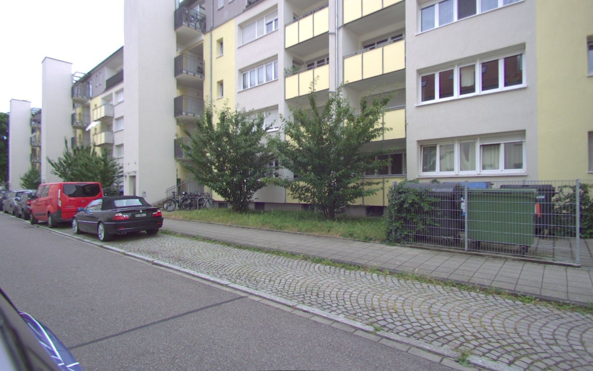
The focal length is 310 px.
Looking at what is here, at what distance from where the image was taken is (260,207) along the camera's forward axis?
60.6ft

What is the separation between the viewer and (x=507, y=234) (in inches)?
245

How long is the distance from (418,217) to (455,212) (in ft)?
2.58

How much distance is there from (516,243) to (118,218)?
10263 mm

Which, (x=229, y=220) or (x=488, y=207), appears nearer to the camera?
(x=488, y=207)

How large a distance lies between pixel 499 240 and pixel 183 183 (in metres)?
17.4

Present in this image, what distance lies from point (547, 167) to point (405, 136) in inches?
184

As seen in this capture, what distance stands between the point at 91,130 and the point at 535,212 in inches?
1692

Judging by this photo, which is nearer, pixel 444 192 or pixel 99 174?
pixel 444 192

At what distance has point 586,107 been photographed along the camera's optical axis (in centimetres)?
902

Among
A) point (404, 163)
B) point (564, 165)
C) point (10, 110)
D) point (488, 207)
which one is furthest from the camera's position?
point (10, 110)

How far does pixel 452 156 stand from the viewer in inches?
467

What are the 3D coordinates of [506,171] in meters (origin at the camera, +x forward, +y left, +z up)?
(10.53, -7.33, 0.44)

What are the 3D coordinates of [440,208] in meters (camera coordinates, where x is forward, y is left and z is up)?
(6.93, -3.34, -0.52)

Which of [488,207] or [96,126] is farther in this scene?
[96,126]

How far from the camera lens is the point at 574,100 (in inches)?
361

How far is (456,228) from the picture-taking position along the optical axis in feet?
22.8

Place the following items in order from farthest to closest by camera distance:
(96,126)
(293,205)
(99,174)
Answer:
(96,126)
(99,174)
(293,205)

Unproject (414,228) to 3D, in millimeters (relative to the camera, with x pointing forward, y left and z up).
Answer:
(7391, -2953, -1038)

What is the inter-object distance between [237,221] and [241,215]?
8.74 ft

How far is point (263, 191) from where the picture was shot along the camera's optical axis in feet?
58.4

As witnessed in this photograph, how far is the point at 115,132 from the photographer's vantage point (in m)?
32.3

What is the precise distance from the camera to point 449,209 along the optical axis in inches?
267
